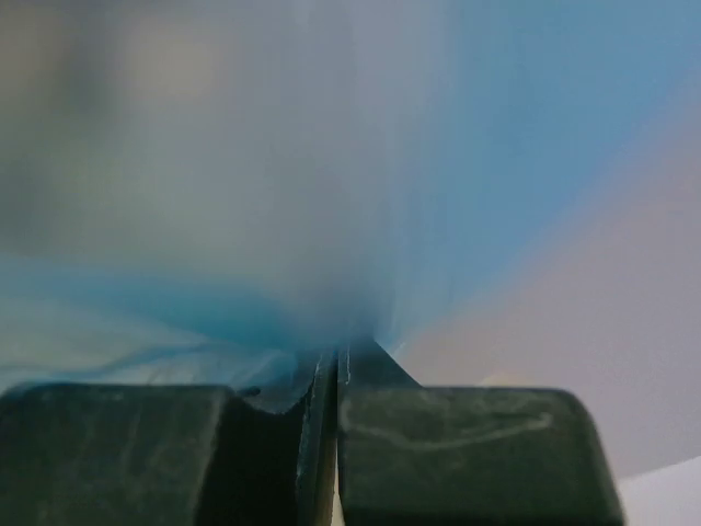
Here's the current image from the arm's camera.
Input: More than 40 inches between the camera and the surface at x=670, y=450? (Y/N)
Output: N
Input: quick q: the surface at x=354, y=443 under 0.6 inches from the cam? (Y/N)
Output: N
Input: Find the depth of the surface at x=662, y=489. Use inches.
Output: 20.7
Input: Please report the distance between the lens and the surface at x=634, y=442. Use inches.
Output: 21.8
